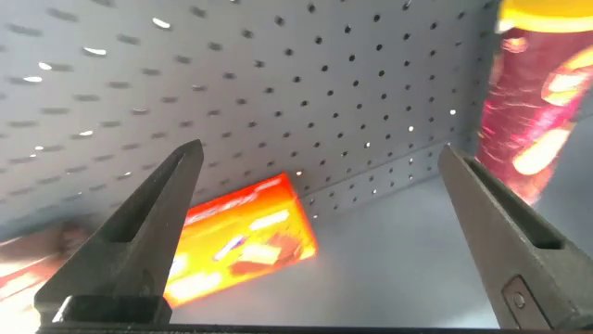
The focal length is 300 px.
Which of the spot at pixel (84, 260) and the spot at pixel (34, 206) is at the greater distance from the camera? the spot at pixel (34, 206)
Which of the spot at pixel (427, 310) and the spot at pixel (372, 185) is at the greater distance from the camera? the spot at pixel (372, 185)
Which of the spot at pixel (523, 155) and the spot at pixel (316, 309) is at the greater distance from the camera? the spot at pixel (316, 309)
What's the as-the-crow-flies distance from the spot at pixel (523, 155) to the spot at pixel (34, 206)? 43.7 centimeters
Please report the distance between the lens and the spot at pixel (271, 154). 30.3 centimeters
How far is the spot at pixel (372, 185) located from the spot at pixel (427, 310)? 14.5 centimeters
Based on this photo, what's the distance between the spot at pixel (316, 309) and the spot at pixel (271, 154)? 16.6 centimeters
